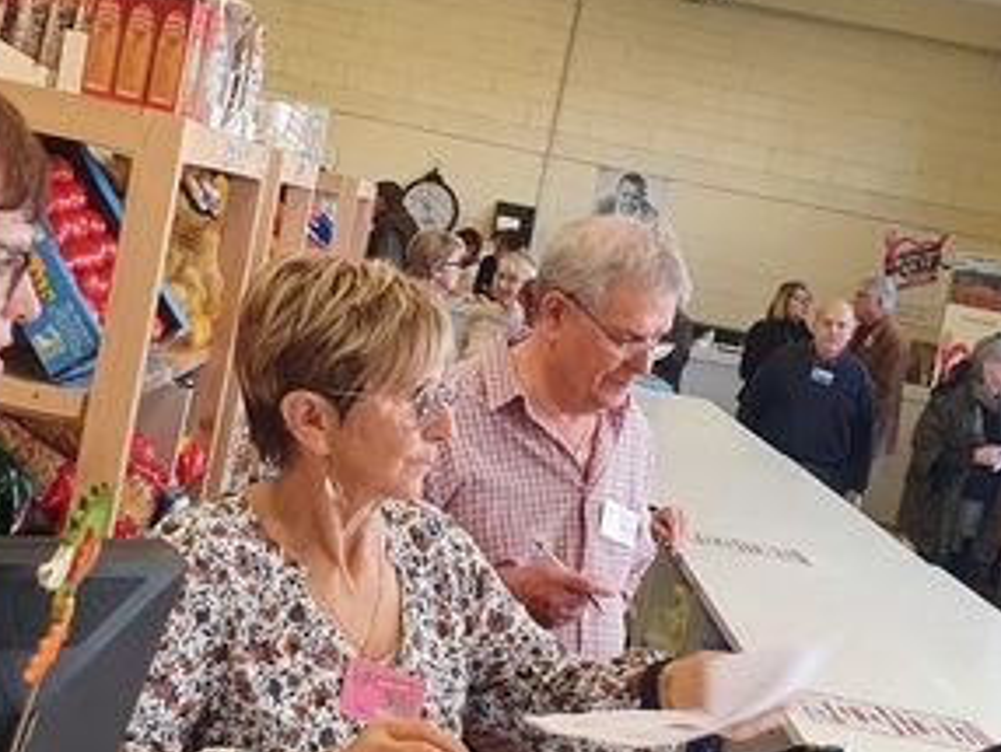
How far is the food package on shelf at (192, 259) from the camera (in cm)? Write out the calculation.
Endpoints: (210, 172), (183, 344)
Real size ≈ 35.8 cm
Size in the image = √((210 - 183)² + (344 - 172)²) = 174 px
Focal length ≈ 1700 px
Depth = focal length · real size / size in the image = 1700 · 35.8 / 174 = 349.8 cm
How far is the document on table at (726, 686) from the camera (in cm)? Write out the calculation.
Endpoints: (548, 735), (816, 649)
Real size ≈ 36.1 cm
Size in the image = √((816 - 548)² + (735 - 649)²) = 281 px
Depth = focal length · real size / size in the image = 1700 · 36.1 / 281 = 218.4 cm
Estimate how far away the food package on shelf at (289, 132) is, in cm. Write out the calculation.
Endpoints: (257, 132), (329, 132)
Real size ≈ 18.7 cm
Size in the image = 329 - 257 = 72 px
Depth = focal length · real size / size in the image = 1700 · 18.7 / 72 = 441.5 cm
